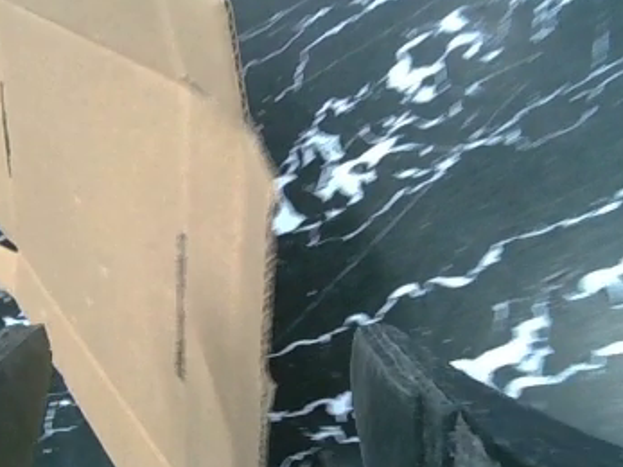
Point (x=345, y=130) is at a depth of 32.3 centimeters.
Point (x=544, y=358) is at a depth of 26.7 centimeters.
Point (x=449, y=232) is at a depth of 29.3 centimeters.
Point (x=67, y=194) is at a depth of 25.0 centimeters.
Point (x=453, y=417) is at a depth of 10.1 centimeters.
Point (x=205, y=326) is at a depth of 16.9 centimeters.
